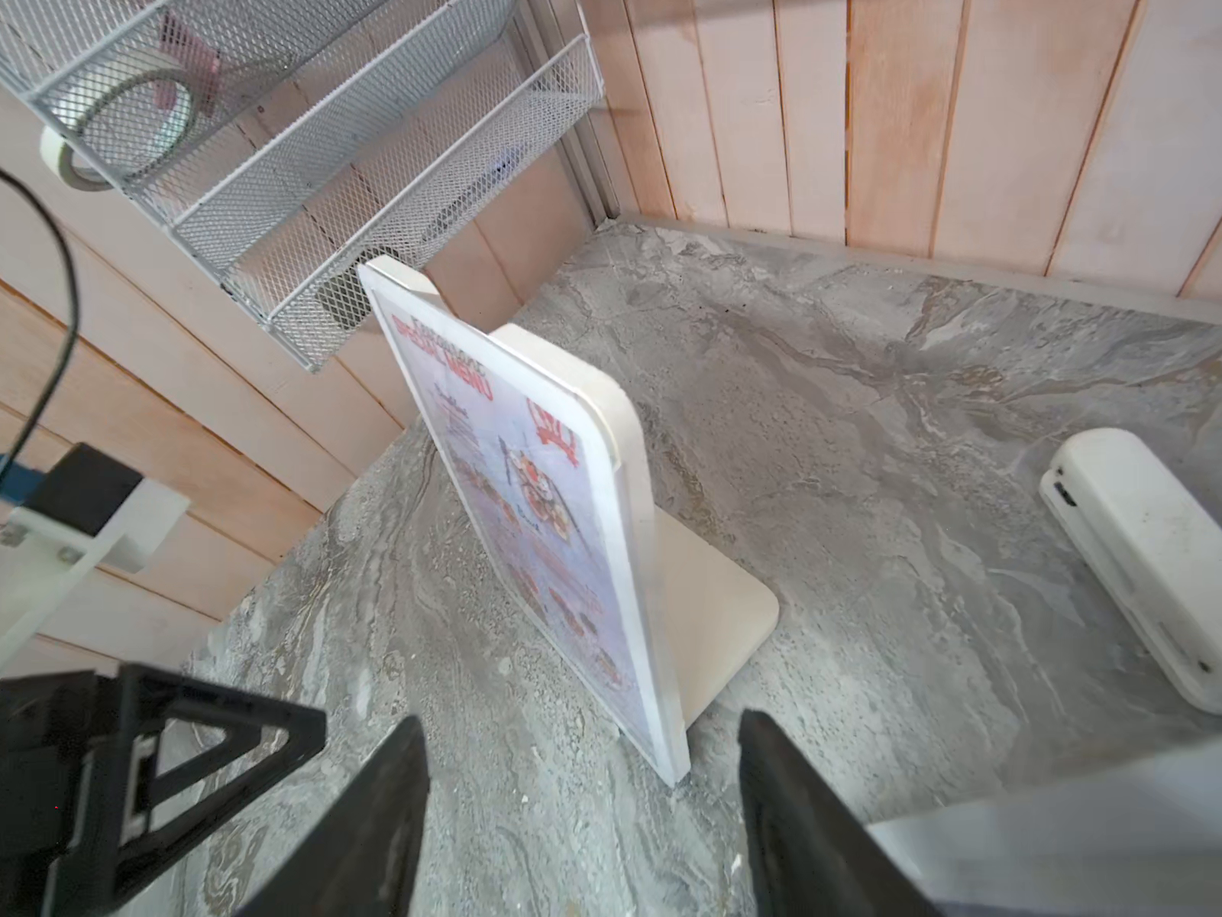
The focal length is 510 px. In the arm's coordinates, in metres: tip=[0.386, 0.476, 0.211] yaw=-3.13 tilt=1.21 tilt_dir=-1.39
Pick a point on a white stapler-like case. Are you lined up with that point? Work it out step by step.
White stapler-like case: at (1185, 572)
Where the gripper would land if lowered straight down: (761, 853)
Offset right in the picture ≈ 0.177 m
Offset up in the picture ≈ 0.072 m
Picture right, in the arm's axes = (cos(yaw), sin(yaw)) = (cos(-3.13), sin(-3.13)) = (-1.000, -0.012)
Picture up, in the arm's axes = (-sin(yaw), cos(yaw)) = (0.012, -1.000)
Move = offset right × picture right + offset up × picture up = 0.177 × (-1.000, -0.012) + 0.072 × (0.012, -1.000) = (-0.176, -0.074) m
New position = tip + move = (0.386, 0.476) + (-0.176, -0.074) = (0.210, 0.402) m
Distance to move = √((-0.176)² + (-0.074)²) = 0.191 m
Lined up (within 0.02 m)? 0.191 ≥ 0.02, so no
